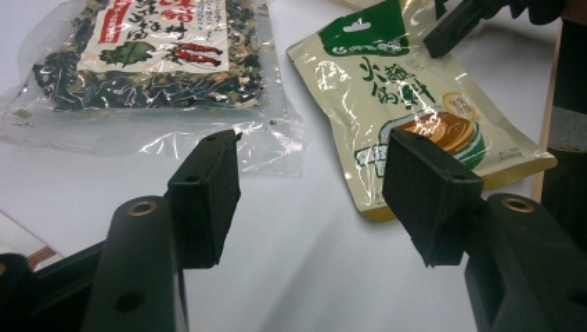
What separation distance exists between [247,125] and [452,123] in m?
0.134

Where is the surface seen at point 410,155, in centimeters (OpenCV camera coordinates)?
(3.6, -0.3, 9.1)

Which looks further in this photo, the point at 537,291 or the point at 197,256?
the point at 197,256

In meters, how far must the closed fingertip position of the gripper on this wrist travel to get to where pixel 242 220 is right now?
0.071

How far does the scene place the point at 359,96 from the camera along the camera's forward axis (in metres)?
0.214

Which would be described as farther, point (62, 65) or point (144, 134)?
point (62, 65)

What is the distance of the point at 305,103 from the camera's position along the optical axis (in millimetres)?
221

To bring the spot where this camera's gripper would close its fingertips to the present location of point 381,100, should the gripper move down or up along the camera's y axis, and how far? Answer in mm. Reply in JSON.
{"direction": "up", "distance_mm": 42}

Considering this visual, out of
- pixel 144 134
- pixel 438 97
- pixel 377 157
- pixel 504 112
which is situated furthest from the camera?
pixel 504 112

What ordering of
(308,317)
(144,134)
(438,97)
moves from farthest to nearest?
1. (438,97)
2. (144,134)
3. (308,317)

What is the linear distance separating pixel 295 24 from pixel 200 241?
260 millimetres

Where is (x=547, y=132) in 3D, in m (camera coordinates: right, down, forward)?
(0.192, -0.026, 0.225)

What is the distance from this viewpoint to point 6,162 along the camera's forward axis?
0.172m

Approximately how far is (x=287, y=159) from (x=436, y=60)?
6.24 inches

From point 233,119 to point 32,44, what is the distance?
16.2 centimetres

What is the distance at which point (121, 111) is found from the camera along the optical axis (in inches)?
7.20

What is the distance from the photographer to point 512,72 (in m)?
0.267

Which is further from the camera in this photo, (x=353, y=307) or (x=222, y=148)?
(x=353, y=307)

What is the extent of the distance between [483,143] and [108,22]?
0.938 feet

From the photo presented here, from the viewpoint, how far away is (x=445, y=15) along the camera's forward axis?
250 mm

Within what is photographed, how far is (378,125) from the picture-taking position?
0.666 feet

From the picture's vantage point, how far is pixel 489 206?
72 millimetres

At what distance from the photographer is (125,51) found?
0.698 feet

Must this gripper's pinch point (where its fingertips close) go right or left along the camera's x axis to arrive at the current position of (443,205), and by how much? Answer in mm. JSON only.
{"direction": "right", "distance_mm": 34}

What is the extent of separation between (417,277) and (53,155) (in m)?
0.216

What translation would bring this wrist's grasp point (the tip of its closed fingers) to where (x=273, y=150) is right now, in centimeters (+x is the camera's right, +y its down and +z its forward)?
(-1.7, -0.6, 8.1)

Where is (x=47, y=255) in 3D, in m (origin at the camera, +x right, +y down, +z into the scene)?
(-0.114, 0.041, 0.138)
